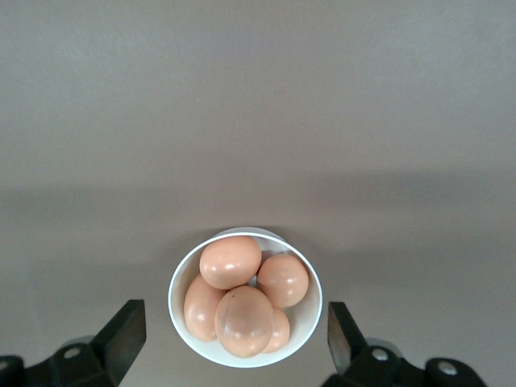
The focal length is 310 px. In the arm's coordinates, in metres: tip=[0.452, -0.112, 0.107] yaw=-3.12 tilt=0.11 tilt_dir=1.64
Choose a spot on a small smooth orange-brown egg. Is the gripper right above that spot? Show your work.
Small smooth orange-brown egg: pixel (203, 298)
Where the gripper would land: (243, 256)
Error right in the picture ≈ -0.031 m
Error up in the picture ≈ -0.034 m
Picture right, in the arm's axes = (cos(yaw), sin(yaw)) = (cos(-3.12), sin(-3.12)) = (-1.000, -0.022)
Picture up, in the arm's axes = (-sin(yaw), cos(yaw)) = (0.022, -1.000)
Move = error right · picture right + error up · picture up = -0.031 · (-1.000, -0.022) + (-0.034) · (0.022, -1.000) = (0.030, 0.035) m
Goal = tip + move = (0.452, -0.112) + (0.030, 0.035) = (0.482, -0.077) m
Distance to move = √(0.030² + 0.035²) = 0.046 m
Lined up (within 0.02 m)? 0.046 ≥ 0.02, so no
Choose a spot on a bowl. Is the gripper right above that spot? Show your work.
Bowl: pixel (303, 314)
Where the gripper would land: (243, 256)
Error right in the picture ≈ 0.046 m
Error up in the picture ≈ -0.055 m
Picture right, in the arm's axes = (cos(yaw), sin(yaw)) = (cos(-3.12), sin(-3.12)) = (-1.000, -0.022)
Picture up, in the arm's axes = (-sin(yaw), cos(yaw)) = (0.022, -1.000)
Move = error right · picture right + error up · picture up = 0.046 · (-1.000, -0.022) + (-0.055) · (0.022, -1.000) = (-0.047, 0.054) m
Goal = tip + move = (0.452, -0.112) + (-0.047, 0.054) = (0.405, -0.058) m
Distance to move = √((-0.047)² + 0.054²) = 0.072 m
Lined up (within 0.02 m)? 0.072 ≥ 0.02, so no
